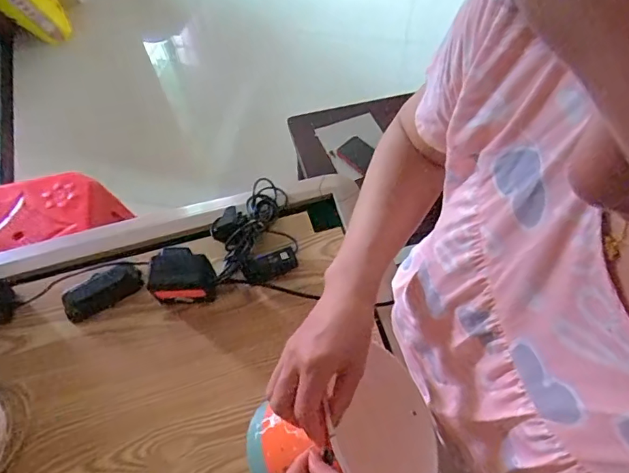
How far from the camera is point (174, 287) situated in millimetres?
619

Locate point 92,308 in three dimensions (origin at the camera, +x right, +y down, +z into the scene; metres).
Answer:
(-0.308, 0.100, 0.658)

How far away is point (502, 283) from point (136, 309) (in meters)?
0.510

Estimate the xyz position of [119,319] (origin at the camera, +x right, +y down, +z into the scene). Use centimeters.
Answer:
(-26.8, 11.5, 65.5)

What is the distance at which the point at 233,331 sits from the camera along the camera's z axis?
0.642 meters

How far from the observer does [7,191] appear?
0.958 m

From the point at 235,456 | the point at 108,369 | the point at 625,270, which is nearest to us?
the point at 625,270

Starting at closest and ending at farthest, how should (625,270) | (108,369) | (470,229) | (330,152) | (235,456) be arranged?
(625,270) < (470,229) < (235,456) < (108,369) < (330,152)

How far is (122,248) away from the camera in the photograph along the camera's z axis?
71.5cm

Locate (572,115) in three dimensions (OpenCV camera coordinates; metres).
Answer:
(0.141, -0.066, 0.260)

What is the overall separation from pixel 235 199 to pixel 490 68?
0.522 metres

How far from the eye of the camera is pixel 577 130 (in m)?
0.257

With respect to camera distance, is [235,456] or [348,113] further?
[348,113]

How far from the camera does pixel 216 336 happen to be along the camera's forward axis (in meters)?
0.641

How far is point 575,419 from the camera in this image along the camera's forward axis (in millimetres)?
285

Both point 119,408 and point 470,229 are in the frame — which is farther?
point 119,408

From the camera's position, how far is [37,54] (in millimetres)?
1856

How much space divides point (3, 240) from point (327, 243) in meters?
0.664

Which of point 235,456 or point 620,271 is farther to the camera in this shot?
point 235,456

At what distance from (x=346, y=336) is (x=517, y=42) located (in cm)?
24.7

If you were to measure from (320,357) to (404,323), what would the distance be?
154 millimetres

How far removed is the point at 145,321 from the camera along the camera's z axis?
25.73 inches

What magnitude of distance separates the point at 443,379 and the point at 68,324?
499 millimetres
